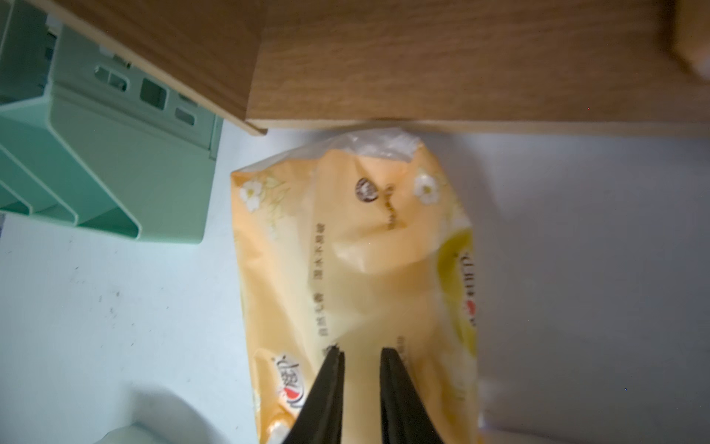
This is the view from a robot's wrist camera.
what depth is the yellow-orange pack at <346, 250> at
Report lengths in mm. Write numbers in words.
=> ninety-six millimetres
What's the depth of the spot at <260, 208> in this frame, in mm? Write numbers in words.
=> one hundred ten millimetres
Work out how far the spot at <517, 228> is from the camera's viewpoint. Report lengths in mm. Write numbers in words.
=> one hundred sixteen millimetres
